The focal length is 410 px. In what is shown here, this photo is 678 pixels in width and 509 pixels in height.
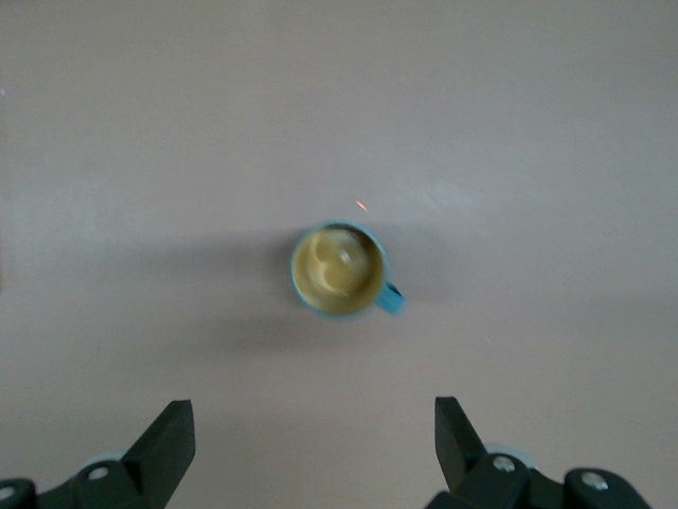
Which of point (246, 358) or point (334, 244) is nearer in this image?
point (334, 244)

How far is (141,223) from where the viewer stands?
17.41 inches

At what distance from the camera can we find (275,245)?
438 millimetres

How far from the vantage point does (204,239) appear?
441mm

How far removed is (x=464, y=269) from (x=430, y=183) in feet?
0.318

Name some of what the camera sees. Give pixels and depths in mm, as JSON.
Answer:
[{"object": "cup", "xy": [340, 268], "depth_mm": 419}]

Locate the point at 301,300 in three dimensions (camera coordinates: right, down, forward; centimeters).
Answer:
(-4.3, 4.8, 44.0)

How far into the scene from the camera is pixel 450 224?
0.429m

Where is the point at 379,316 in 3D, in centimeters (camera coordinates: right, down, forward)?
(4.1, 6.4, 43.9)

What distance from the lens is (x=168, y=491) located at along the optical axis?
0.421 feet

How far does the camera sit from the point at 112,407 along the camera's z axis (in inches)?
17.97

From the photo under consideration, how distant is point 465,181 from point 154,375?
1.306ft

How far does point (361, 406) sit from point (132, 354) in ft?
0.851

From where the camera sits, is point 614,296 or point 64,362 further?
point 64,362

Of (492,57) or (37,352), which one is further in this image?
(37,352)

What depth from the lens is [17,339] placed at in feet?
1.495

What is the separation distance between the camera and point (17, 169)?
44.4cm

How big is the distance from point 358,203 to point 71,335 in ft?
1.152
